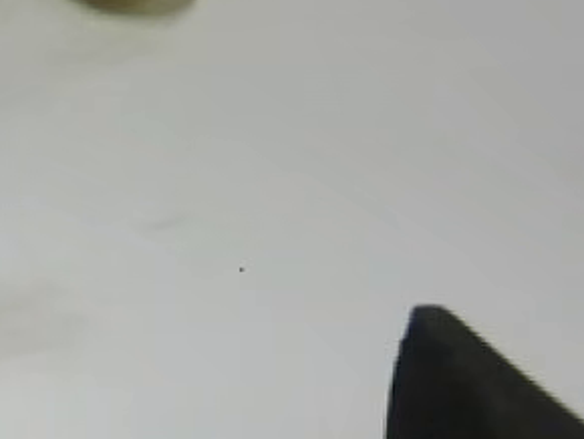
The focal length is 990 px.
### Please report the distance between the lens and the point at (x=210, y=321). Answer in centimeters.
39.7

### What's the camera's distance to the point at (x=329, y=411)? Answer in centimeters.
37.5

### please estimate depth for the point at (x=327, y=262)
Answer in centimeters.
41.3

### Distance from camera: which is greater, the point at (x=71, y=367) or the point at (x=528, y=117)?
point at (x=528, y=117)

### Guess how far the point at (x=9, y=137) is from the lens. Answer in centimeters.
45.1

